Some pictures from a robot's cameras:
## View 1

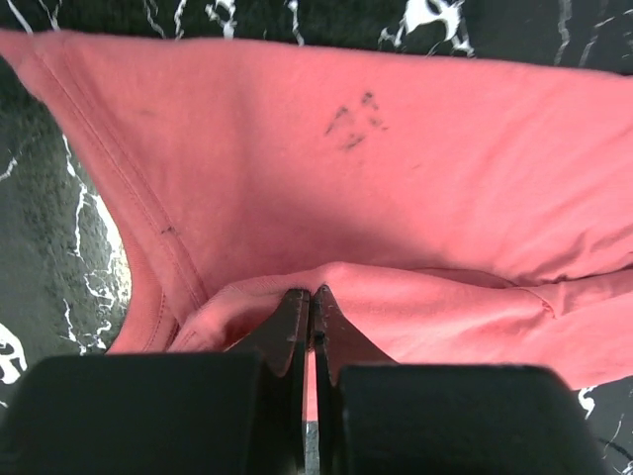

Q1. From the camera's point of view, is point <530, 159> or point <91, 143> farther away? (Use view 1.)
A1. point <530, 159>

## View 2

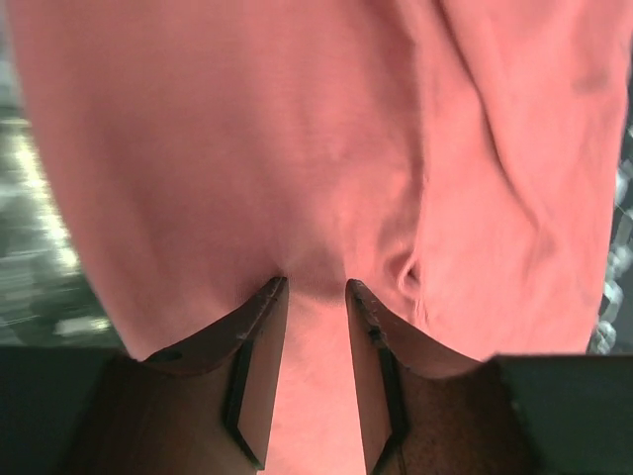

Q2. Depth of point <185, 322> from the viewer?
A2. around 0.136 m

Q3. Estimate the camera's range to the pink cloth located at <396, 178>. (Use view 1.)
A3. around 0.197 m

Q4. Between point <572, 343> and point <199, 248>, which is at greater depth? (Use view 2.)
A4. point <572, 343>

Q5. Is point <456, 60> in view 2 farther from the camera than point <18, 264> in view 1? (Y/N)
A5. N

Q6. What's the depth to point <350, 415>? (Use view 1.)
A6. around 0.032 m

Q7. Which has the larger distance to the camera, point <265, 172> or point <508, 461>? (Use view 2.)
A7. point <265, 172>

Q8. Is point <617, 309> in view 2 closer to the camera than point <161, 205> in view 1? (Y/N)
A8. N

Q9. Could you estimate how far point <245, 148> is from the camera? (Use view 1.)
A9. around 0.169 m

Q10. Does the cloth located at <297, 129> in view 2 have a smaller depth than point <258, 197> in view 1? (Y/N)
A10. Y

